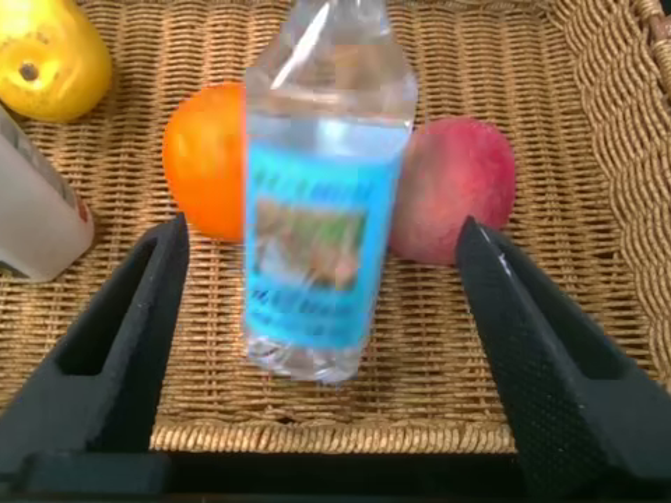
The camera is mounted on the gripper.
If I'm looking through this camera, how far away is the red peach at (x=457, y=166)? 209 millimetres.
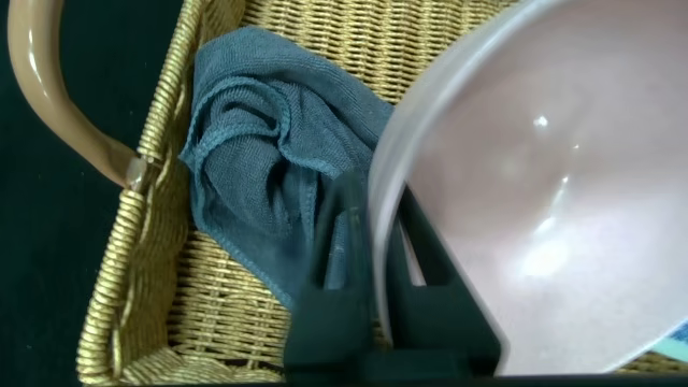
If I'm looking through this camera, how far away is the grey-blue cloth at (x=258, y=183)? 161 millimetres.
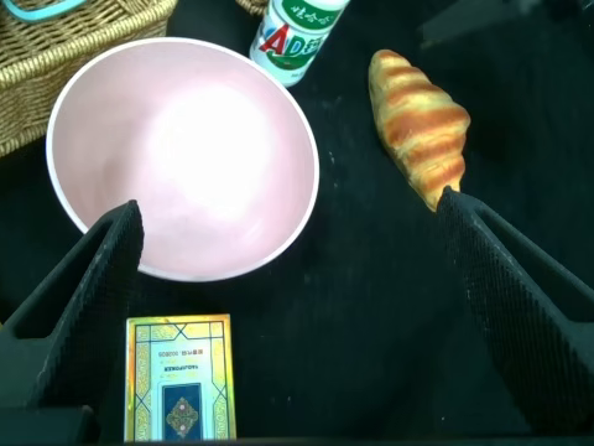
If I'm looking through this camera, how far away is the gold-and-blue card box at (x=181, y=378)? 221 millimetres.
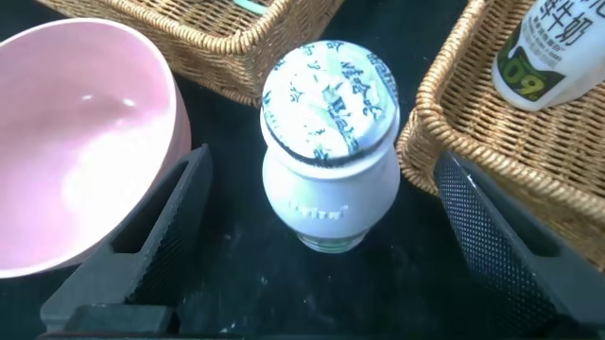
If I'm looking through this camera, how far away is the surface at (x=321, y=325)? 183 millimetres.
